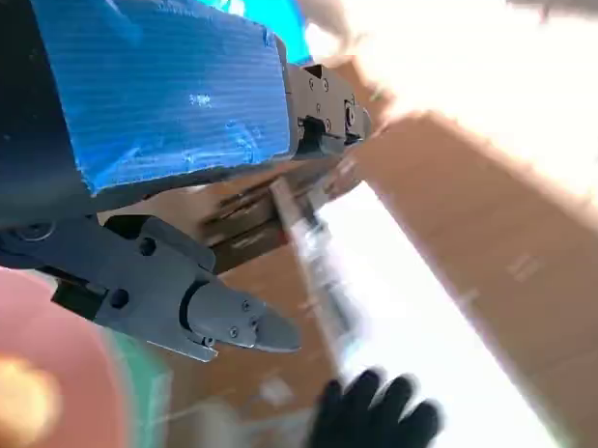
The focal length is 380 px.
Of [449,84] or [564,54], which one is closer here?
[564,54]

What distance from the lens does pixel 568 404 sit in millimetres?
1484

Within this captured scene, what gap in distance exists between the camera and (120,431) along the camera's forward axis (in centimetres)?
29.0

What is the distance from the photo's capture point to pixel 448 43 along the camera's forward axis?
3.65 meters

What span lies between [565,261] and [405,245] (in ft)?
3.09

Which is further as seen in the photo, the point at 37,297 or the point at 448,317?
the point at 448,317

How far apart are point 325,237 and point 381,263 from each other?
593 millimetres

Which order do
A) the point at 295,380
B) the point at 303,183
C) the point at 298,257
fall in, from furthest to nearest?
the point at 303,183
the point at 298,257
the point at 295,380

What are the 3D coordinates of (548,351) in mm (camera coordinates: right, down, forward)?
(1094, 562, 1649)

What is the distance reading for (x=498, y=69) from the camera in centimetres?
320.0

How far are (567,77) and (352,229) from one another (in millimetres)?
1854

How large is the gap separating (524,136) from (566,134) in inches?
14.63

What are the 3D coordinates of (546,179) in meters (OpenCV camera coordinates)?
(1.860, -0.338, 2.840)

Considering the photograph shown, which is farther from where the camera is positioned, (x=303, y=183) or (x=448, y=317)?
(x=303, y=183)

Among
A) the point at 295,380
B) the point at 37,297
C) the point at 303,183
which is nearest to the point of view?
the point at 37,297

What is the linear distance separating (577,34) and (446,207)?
140.6 cm

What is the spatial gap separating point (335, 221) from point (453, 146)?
3.627 ft

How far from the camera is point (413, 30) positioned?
3.98 meters

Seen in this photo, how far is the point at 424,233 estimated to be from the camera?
2.45 meters

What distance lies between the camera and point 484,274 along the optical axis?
2.05m

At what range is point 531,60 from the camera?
113.32 inches

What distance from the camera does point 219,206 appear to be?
3557 mm

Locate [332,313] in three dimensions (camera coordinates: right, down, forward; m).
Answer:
(0.214, 0.568, 2.405)
